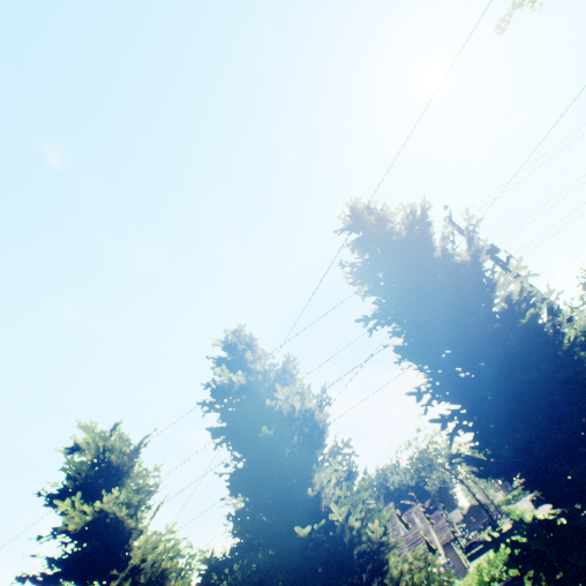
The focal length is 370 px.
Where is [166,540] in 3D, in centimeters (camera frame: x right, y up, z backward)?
(-338, -671, -990)

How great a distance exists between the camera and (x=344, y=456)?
9446 millimetres

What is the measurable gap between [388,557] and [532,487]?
129 inches

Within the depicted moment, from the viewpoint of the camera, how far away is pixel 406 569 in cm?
753

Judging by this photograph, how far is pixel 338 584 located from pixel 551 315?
6773mm

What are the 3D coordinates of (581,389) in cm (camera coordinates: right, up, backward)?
(517, -173, -621)

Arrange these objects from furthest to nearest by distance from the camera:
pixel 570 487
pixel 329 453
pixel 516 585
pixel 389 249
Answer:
pixel 516 585
pixel 389 249
pixel 329 453
pixel 570 487

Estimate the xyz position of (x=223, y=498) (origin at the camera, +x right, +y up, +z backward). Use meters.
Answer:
(-1.59, -4.78, -8.43)

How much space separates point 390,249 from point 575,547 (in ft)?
23.4

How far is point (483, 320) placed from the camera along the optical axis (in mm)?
7536

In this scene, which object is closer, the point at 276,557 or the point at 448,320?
the point at 276,557

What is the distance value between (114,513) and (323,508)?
5699 millimetres

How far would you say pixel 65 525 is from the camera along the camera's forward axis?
927 centimetres

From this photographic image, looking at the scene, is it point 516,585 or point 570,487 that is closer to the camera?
point 570,487

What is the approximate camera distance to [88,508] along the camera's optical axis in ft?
31.2

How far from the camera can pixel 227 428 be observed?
9437 mm

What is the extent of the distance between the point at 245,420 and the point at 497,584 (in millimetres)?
19448

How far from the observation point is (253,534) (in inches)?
291

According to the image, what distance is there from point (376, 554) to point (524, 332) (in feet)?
17.7

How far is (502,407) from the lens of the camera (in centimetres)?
629

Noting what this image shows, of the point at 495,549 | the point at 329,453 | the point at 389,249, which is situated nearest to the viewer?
the point at 495,549

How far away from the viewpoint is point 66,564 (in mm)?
9904
